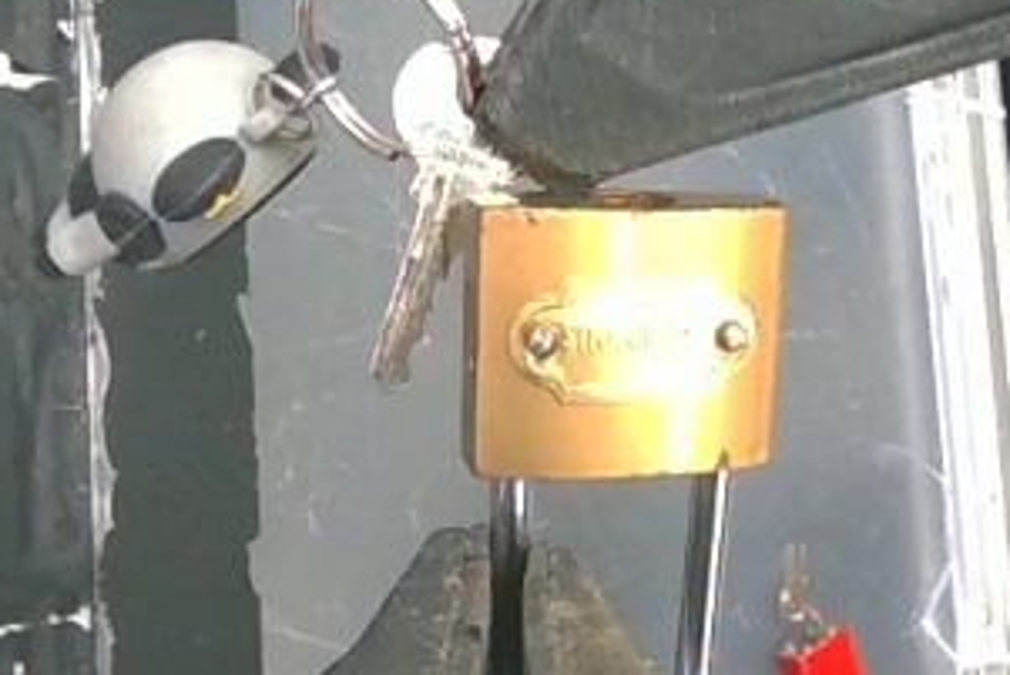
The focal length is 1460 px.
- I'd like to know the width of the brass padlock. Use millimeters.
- 29 mm
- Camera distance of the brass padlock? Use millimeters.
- 131 mm
